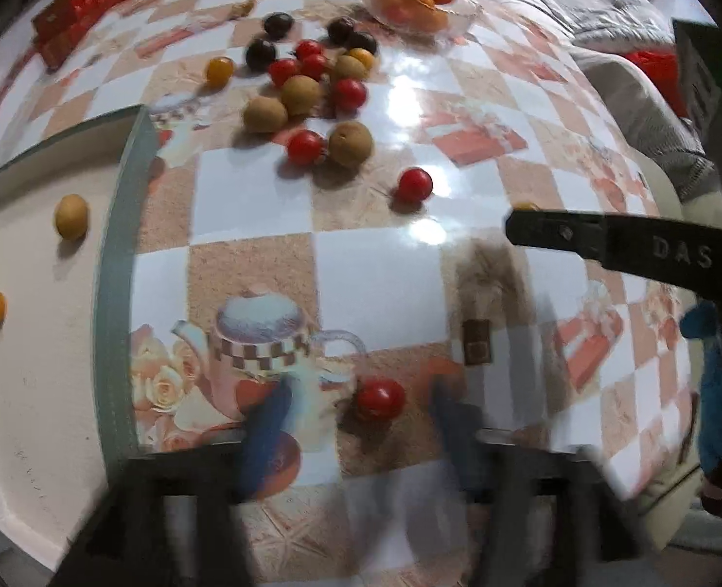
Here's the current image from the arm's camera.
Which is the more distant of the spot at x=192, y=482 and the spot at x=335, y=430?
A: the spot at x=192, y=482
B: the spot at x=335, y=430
B: the spot at x=335, y=430
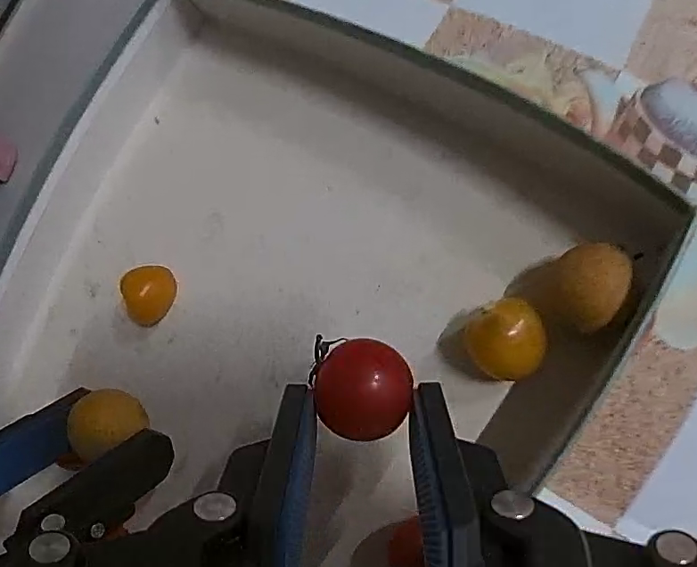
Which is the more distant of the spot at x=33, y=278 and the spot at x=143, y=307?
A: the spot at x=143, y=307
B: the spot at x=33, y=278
B: the spot at x=33, y=278
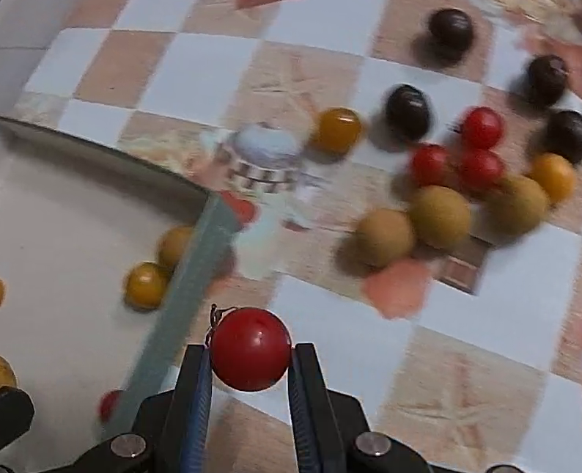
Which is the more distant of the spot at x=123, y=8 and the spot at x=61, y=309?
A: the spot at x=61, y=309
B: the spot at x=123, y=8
B: the spot at x=123, y=8
